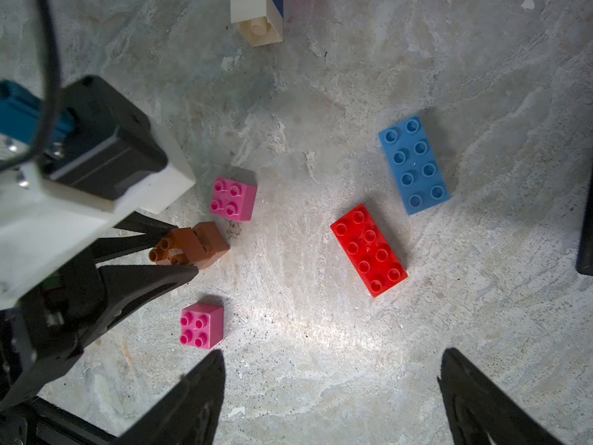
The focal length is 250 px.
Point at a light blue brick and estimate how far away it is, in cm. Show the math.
Position in the image: (405, 141)
Edges: (397, 124), (430, 207)
Size in pixels = √((430 - 397)² + (207 - 124)²) = 89 px
Physical size ≈ 6.1 cm
Depth = focal length × physical size / size in pixels = 250 × 6.1 / 89 = 17.1 cm
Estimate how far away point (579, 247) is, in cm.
17.5
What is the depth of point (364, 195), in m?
0.209
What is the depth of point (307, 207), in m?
0.220
